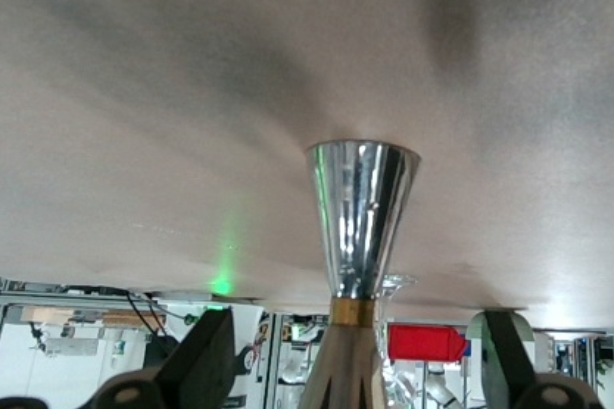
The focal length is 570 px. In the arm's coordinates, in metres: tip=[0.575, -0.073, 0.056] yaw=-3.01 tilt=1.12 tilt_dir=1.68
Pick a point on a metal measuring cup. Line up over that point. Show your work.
Metal measuring cup: at (360, 224)
Going straight down, the gripper lands at: (355, 355)
Offset right in the picture ≈ -0.001 m
Offset up in the picture ≈ -0.005 m, after correcting for the viewing angle (in raw pixels, the point is above the landing spot)
Picture right, in the arm's axes = (cos(yaw), sin(yaw)) = (cos(-3.01), sin(-3.01)) = (-0.991, -0.131)
Picture up, in the arm's axes = (-sin(yaw), cos(yaw)) = (0.131, -0.991)
Move = offset right · picture right + offset up · picture up = -0.001 · (-0.991, -0.131) + (-0.005) · (0.131, -0.991) = (0.000, 0.005) m
New position = tip + move = (0.575, -0.073) + (0.000, 0.005) = (0.575, -0.068) m
Distance to move = √(0.000² + 0.005²) = 0.005 m
Lined up before moving (within 0.02 m)? 0.005 < 0.02, so yes
